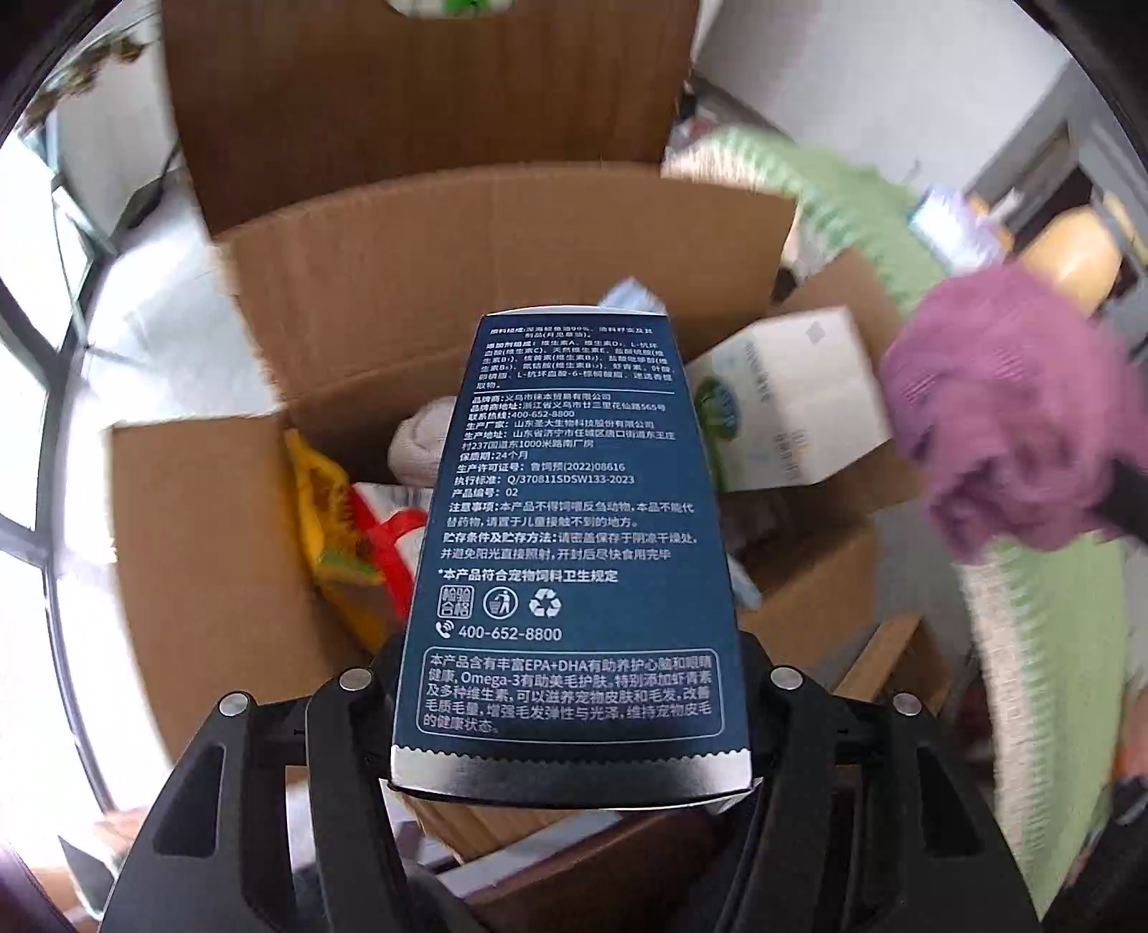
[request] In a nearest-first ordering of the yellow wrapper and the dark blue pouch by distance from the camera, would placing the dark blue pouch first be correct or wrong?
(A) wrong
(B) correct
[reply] (B)
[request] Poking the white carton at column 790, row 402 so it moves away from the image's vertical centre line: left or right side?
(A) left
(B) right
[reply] (A)
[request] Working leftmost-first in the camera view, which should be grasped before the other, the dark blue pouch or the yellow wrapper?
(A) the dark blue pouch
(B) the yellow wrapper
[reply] (B)
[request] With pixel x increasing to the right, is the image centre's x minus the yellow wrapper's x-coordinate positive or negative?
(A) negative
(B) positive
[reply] (B)
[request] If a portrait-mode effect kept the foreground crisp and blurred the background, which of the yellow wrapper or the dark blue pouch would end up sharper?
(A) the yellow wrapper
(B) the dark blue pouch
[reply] (B)
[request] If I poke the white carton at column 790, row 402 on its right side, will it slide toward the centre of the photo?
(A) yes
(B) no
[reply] (A)
